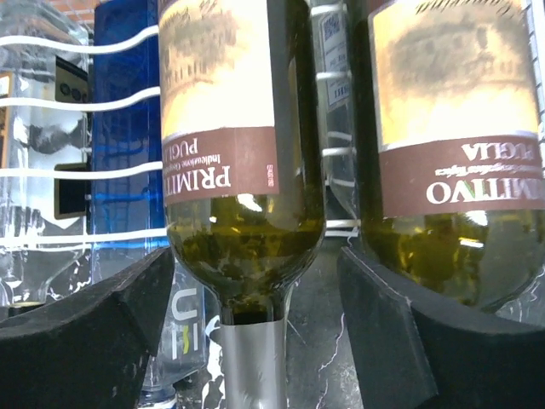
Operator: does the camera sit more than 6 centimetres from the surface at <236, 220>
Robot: yep
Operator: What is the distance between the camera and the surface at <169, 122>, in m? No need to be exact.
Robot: 0.15 metres
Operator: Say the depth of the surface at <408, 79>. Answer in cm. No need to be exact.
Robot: 14 centimetres
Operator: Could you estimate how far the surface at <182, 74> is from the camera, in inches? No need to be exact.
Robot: 6 inches
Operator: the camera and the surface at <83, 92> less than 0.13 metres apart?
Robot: nope
